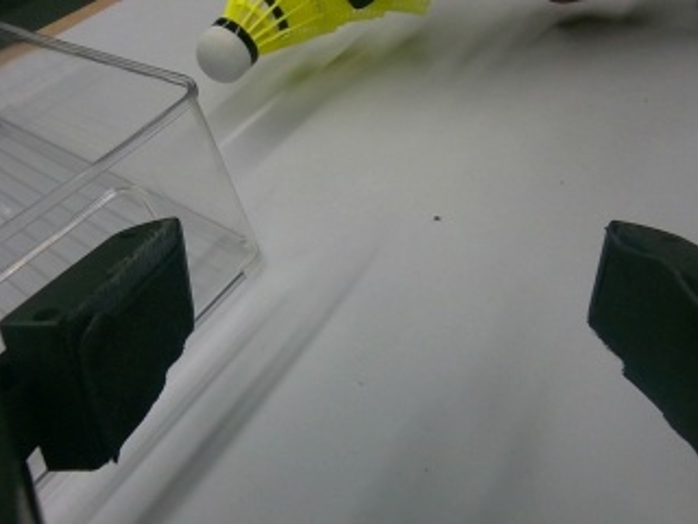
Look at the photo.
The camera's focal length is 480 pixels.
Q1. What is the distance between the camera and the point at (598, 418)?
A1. I'd say 0.137 m.

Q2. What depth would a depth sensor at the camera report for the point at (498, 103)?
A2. I'd say 0.246 m.

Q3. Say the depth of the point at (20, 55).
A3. The camera is 0.211 m from the point at (20, 55).

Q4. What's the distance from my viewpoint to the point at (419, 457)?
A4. Looks like 0.139 m.

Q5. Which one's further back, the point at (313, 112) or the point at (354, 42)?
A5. I'd go with the point at (354, 42).

